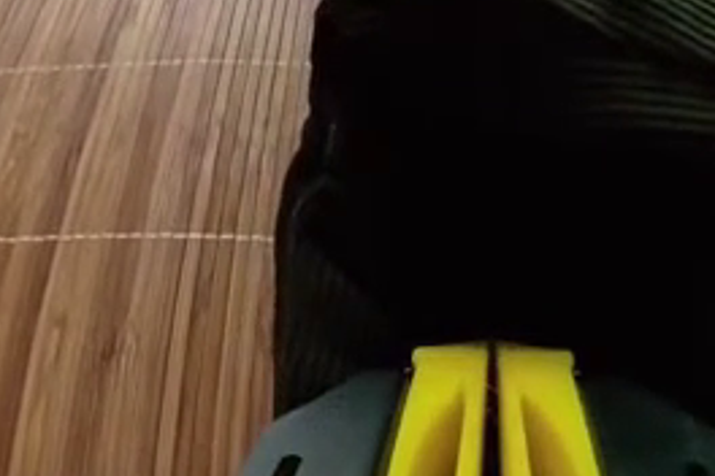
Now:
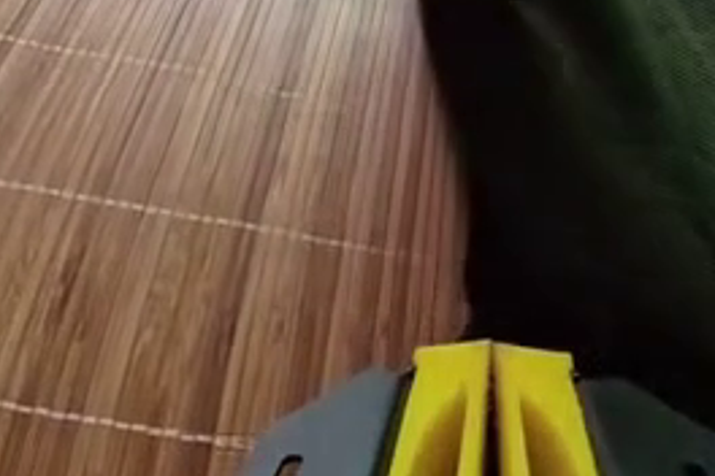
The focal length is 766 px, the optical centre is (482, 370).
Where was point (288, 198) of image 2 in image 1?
[136, 36]
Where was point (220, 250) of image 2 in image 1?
[74, 88]
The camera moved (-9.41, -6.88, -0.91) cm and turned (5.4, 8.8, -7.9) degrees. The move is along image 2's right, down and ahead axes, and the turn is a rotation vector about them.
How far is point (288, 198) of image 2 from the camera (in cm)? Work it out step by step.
In image 1: (136, 36)
Lens distortion: too large to triangulate
Depth ~ 28.0 cm
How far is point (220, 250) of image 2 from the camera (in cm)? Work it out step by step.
In image 1: (74, 88)
Lens distortion: too large to triangulate
Depth ~ 26.1 cm
